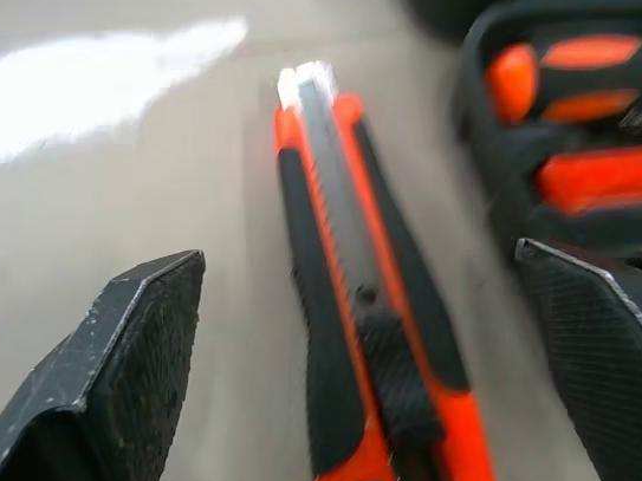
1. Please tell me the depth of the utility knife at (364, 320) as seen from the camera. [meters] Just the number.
0.107
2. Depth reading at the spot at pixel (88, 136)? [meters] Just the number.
0.138
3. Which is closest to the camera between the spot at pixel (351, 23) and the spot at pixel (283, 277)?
spot at pixel (283, 277)
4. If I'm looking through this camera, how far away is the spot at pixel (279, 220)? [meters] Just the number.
0.127
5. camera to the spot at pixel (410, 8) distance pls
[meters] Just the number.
0.173
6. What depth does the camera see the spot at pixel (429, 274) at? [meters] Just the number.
0.113
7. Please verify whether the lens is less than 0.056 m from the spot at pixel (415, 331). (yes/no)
no
